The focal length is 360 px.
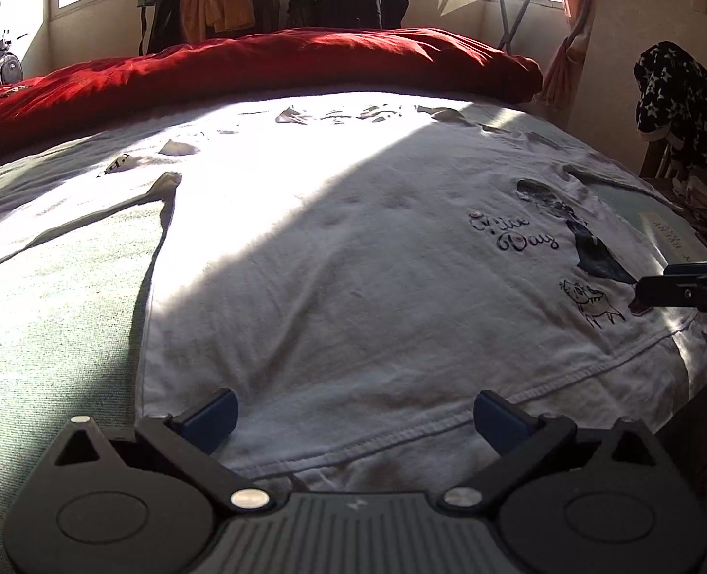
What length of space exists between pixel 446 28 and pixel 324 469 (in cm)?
295.8

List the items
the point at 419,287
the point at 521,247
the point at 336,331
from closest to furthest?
the point at 336,331 < the point at 419,287 < the point at 521,247

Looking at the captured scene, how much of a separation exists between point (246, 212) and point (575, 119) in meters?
2.010

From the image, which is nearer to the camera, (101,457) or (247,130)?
(101,457)

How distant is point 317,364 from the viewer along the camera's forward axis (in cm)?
16.8

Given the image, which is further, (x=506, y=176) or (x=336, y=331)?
(x=506, y=176)

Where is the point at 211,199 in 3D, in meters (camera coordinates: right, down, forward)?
(-0.115, -0.072, 0.274)

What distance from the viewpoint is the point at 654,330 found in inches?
8.17

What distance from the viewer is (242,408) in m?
0.149

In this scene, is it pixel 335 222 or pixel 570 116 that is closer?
pixel 335 222

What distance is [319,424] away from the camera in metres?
0.146

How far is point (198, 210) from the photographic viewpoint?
0.854 feet

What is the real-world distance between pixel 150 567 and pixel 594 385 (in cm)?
21.7

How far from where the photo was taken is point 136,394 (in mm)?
140

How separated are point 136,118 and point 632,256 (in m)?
0.790

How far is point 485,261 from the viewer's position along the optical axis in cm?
23.7

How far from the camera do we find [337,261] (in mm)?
223

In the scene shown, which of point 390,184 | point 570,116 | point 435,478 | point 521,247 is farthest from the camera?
point 570,116

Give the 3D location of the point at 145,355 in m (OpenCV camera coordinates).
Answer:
(-0.103, 0.032, 0.155)

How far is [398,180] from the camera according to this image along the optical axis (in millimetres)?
313

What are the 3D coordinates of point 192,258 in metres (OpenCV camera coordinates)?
(-0.103, -0.019, 0.216)

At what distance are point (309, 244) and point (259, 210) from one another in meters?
0.061

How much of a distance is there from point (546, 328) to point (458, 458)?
105mm
